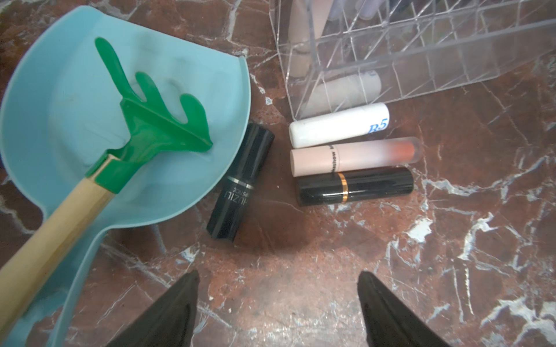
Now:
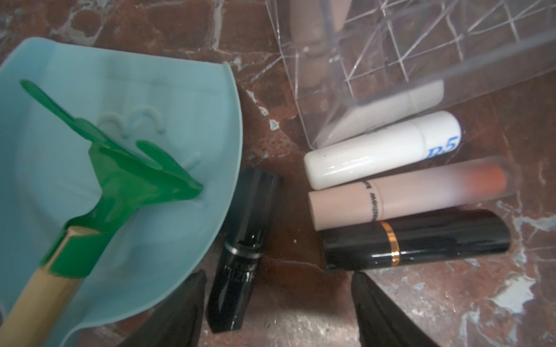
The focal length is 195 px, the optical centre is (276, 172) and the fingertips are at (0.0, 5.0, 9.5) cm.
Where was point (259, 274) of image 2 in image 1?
[249, 207]
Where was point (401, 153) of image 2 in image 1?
[353, 127]
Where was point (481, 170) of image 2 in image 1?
[400, 143]
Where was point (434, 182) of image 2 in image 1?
[372, 148]
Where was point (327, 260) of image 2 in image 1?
[300, 196]
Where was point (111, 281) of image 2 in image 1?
[127, 207]
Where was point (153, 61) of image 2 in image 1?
[181, 43]
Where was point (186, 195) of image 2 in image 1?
[199, 148]
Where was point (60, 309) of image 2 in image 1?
[96, 213]
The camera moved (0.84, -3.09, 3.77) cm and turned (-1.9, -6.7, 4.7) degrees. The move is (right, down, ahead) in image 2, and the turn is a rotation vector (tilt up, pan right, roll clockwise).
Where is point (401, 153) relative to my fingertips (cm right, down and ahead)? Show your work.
Same point in image 1: (353, 127)
Lens distortion: small
With the camera's turn undone = (353, 127) rotated by (1.9, 6.7, -4.7) degrees = (377, 110)
Shift in y = 110 − 153 = -43 px
Pixels from centre = 110 − 172 = -62 px
Depth = (focal length × move down − pixels from centre × move ahead) / shift = (195 × (-3.09) − (-62) × 3.77) / (-43) = (-602.55 − (-233.74)) / (-43) = -368.81 / (-43) = 8.6 cm
Right of the camera = (x − centre x) × depth / focal length = (401 − 276) × 8.6 / 195 = 5.5 cm
Down from the camera = (y − centre y) × depth / focal length = (153 − 172) × 8.6 / 195 = -0.8 cm
From the fingertips = (right, down, depth) − fingertips = (5.5, -0.8, 8.6) − (0.0, 5.0, 9.5) = (5.5, -5.8, -0.9) cm
If I closed now, would that point be between the fingertips? no
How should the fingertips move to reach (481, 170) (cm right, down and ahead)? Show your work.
Same point in image 1: (400, 143)
Lens distortion: small
With the camera's turn undone = (400, 143) rotated by (1.9, 6.7, -4.7) degrees = (432, 121)
Shift in x = 432 − 481 = -49 px
Pixels from centre = 432 − 276 = 156 px
Depth = (focal length × move right − pixels from centre × move ahead) / shift = (195 × 0.84 − 156 × 3.77) / (-49) = (163.8 − 588.12) / (-49) = -424.32 / (-49) = 8.7 cm
Right of the camera = (x − centre x) × depth / focal length = (481 − 276) × 8.7 / 195 = 9.1 cm
Down from the camera = (y − centre y) × depth / focal length = (170 − 172) × 8.7 / 195 = -0.1 cm
From the fingertips = (right, down, depth) − fingertips = (9.1, -0.1, 8.7) − (0.0, 5.0, 9.5) = (9.1, -5.1, -0.8) cm
If I closed now, would that point be between the fingertips? no
